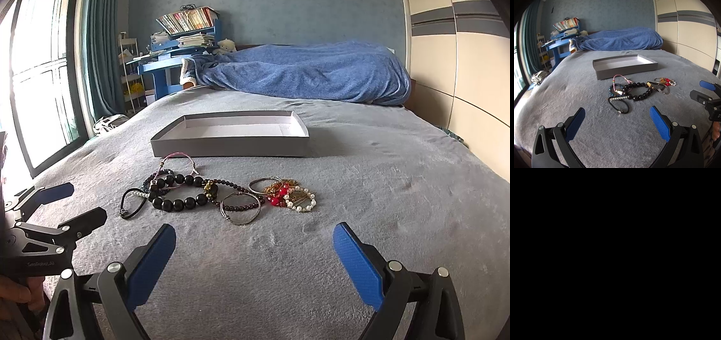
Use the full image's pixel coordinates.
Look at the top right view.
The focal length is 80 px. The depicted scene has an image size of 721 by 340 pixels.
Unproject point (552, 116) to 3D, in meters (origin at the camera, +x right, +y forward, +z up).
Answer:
(-0.165, 0.142, -0.080)

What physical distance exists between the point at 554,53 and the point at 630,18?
1.972 m

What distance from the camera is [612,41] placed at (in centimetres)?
97.3

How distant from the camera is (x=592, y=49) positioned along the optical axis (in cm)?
97.9

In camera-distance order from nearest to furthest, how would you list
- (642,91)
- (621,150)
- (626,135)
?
1. (621,150)
2. (626,135)
3. (642,91)

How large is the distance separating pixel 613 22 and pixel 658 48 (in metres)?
1.211

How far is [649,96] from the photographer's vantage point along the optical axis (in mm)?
203

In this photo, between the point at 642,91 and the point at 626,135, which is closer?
the point at 626,135

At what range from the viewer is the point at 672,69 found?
0.369 m

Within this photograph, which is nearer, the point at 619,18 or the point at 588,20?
the point at 588,20

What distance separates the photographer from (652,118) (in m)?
0.099

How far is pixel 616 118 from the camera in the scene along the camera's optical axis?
0.498 feet

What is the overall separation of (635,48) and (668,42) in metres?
1.083

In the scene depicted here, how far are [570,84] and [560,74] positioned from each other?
5.93 inches

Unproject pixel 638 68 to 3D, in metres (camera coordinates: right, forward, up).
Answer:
(0.084, 0.315, 0.070)

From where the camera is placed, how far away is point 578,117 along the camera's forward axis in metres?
0.085

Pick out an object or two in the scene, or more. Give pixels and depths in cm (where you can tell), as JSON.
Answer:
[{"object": "grey blanket", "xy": [565, 92], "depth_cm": 23.0}, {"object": "blue duvet", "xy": [620, 40], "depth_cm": 97.4}, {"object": "pink string bracelet", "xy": [621, 80]}, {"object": "big black bead bracelet", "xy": [637, 91]}, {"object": "thin metal bangle", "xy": [663, 88]}, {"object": "black cord bracelet", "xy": [619, 105]}]

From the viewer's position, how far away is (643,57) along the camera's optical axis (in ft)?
1.455
